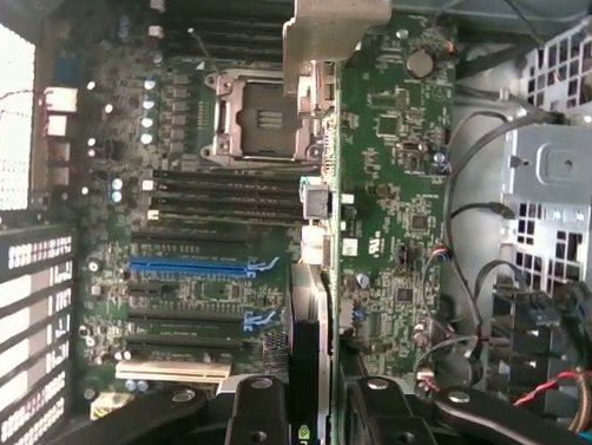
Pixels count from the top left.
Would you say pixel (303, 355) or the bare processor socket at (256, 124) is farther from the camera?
bare processor socket at (256, 124)
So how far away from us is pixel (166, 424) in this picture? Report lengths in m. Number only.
0.090
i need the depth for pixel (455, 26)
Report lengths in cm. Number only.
35.8
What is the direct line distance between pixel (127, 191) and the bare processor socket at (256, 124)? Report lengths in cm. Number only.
11.2
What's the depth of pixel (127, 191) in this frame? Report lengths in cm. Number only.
35.5
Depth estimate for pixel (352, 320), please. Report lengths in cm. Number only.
36.6
